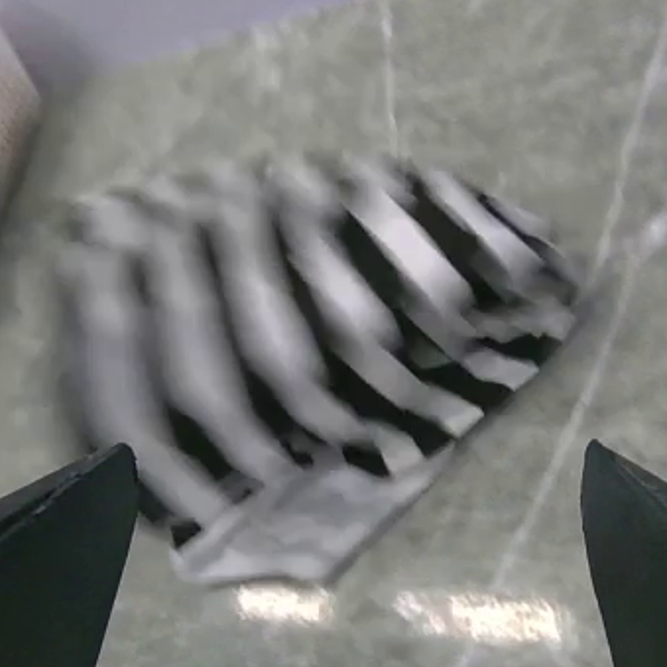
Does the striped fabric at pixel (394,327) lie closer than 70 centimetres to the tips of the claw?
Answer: yes
